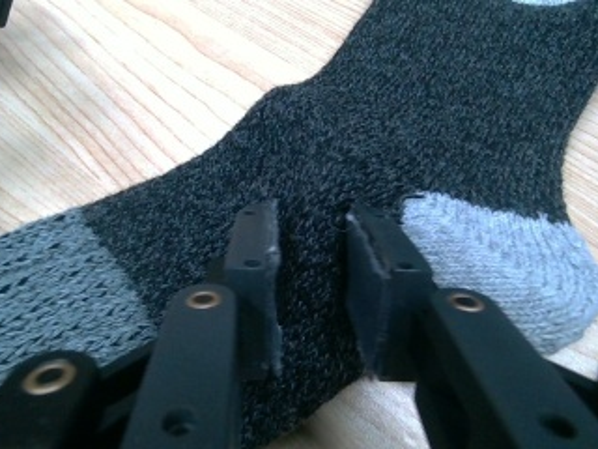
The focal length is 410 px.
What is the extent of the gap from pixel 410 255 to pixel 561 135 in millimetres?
98

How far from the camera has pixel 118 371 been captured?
0.062m

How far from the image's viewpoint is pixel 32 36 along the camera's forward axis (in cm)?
16.5

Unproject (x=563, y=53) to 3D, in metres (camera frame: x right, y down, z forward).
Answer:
(0.101, -0.065, 0.160)

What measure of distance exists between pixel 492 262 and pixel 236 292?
6.4cm

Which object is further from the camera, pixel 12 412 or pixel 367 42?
pixel 367 42

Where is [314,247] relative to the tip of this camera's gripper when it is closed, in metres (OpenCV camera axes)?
(0.001, -0.001, -0.015)

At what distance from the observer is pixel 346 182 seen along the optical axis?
107mm

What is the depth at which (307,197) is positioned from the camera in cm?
10.5

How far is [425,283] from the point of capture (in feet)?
0.235

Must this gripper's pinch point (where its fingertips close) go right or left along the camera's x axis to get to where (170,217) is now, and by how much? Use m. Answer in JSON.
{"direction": "left", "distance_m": 0.037}

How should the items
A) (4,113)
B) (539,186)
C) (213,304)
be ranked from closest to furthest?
(213,304) < (539,186) < (4,113)

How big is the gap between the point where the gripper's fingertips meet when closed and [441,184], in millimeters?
41

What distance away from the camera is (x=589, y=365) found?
0.097 meters

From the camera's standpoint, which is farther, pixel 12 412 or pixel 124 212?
pixel 124 212

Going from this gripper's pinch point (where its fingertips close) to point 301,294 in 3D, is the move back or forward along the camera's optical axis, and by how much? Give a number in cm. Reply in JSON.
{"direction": "back", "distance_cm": 2.0}

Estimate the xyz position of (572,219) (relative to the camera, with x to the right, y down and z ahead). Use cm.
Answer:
(8.4, -0.1, 12.9)

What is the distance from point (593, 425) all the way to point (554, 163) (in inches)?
4.03

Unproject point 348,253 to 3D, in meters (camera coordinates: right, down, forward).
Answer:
(0.011, 0.007, 0.095)

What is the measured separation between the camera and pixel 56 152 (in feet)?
0.446

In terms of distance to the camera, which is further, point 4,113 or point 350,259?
point 4,113

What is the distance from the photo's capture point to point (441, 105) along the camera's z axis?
14.1 centimetres

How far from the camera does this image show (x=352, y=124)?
0.424 feet

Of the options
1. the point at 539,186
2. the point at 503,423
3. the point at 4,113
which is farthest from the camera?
the point at 4,113

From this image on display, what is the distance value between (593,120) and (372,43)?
0.086 m

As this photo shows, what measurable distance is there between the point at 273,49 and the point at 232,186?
0.083 meters

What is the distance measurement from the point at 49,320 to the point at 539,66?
18.0 cm
